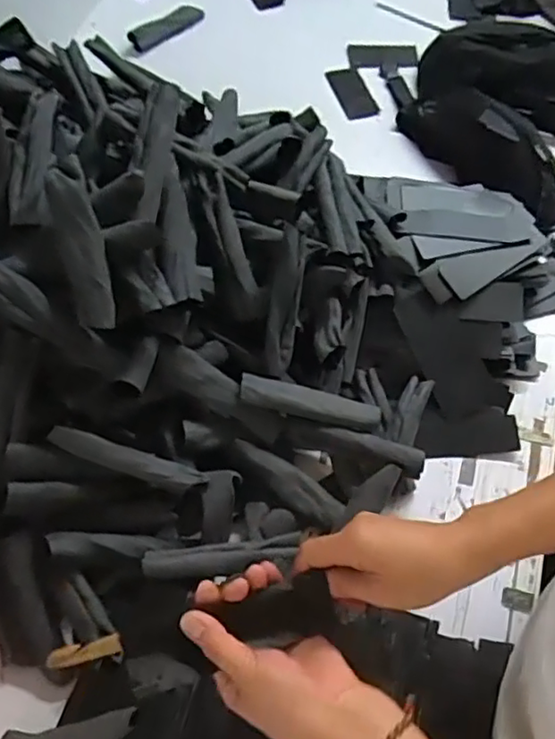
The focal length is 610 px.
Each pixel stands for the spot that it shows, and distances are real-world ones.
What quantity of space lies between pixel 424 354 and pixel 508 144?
374 mm

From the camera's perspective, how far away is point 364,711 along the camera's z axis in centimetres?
38.1

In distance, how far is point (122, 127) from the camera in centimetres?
60.5

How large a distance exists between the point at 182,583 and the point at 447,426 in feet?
1.133

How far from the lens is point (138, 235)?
551mm

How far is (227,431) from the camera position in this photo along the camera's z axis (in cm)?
63.6

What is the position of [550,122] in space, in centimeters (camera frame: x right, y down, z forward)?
(41.6, -37.5, 93.4)

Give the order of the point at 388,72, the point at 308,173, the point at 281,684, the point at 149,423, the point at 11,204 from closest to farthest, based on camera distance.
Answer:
the point at 281,684 < the point at 11,204 < the point at 149,423 < the point at 308,173 < the point at 388,72

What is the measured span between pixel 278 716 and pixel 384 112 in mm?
894

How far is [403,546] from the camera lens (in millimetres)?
417

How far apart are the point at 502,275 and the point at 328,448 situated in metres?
0.308

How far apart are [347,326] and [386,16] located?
2.285 feet

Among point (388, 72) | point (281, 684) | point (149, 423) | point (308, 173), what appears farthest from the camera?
point (388, 72)

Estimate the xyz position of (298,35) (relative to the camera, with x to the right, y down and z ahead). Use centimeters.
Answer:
(3.8, -56.3, 106.6)

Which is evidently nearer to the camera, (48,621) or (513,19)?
(48,621)

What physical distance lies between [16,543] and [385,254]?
0.497 metres

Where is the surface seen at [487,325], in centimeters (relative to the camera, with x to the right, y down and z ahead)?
(25.1, -5.2, 72.1)

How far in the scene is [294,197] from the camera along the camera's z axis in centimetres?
67.9

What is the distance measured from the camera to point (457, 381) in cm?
71.6

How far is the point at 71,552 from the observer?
22.44 inches

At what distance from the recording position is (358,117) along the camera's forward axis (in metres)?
0.988

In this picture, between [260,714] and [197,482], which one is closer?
[260,714]

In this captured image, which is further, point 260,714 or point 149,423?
point 149,423
